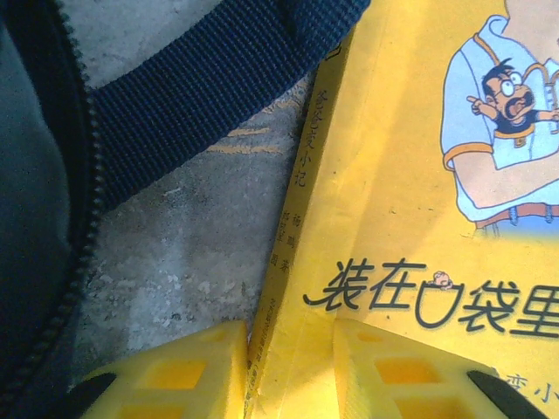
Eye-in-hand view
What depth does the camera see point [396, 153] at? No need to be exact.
0.09 m.
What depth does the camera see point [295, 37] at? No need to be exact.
0.08 m.
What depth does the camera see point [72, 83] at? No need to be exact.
0.07 m.
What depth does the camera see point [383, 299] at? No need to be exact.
0.09 m.
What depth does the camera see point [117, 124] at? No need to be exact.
0.07 m.
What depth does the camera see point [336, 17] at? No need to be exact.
0.08 m.
